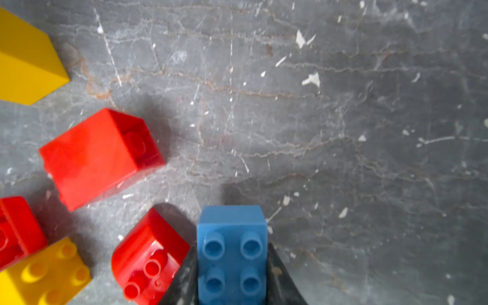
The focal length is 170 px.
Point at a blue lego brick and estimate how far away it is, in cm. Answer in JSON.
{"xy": [232, 227], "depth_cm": 7.4}
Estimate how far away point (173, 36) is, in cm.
10.8
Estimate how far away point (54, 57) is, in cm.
10.7
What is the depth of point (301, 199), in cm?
10.9
